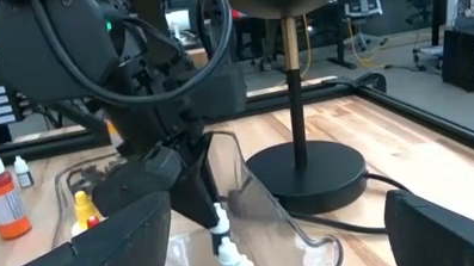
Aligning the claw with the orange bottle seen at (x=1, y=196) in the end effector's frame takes 30 centimeters left and 15 centimeters down.
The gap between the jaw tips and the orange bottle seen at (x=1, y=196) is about 45 centimeters.
